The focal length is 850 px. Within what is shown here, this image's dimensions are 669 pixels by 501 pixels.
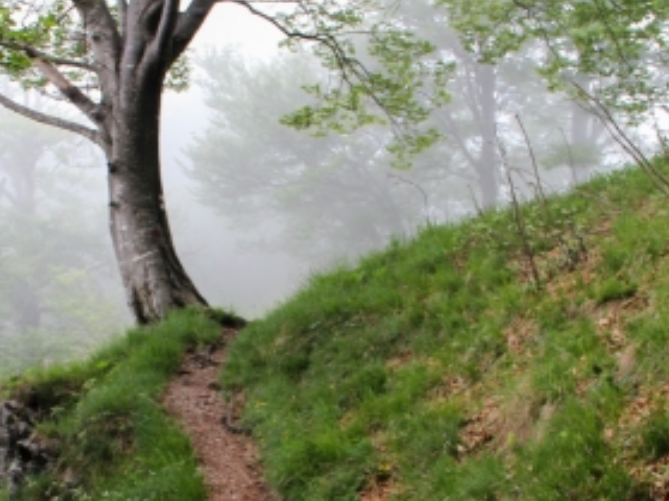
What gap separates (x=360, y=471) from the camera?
5.96 m

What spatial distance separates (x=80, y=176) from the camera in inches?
2652

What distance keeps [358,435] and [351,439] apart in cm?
7

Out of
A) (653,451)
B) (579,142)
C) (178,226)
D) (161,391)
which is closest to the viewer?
(653,451)

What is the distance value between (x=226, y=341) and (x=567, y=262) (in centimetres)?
441

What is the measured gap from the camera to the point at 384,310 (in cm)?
823

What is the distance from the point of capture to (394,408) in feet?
21.4

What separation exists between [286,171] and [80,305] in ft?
38.7

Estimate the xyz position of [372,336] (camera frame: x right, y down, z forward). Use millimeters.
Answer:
(338, 802, 7878)

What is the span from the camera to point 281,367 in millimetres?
8414

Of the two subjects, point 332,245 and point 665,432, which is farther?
point 332,245

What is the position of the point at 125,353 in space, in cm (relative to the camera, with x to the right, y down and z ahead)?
(-241, 119, 953)

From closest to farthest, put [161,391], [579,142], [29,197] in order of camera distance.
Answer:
[161,391], [579,142], [29,197]

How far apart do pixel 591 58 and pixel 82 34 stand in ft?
22.8

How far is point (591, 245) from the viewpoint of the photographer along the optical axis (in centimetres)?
696

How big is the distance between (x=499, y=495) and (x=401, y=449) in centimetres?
138

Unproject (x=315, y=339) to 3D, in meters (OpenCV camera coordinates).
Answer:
(-0.20, 0.90, 8.54)

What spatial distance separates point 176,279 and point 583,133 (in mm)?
33559

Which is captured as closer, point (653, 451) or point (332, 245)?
point (653, 451)

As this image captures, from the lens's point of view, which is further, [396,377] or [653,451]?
[396,377]

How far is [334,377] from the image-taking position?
7621mm

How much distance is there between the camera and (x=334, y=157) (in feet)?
124

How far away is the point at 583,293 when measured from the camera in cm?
621
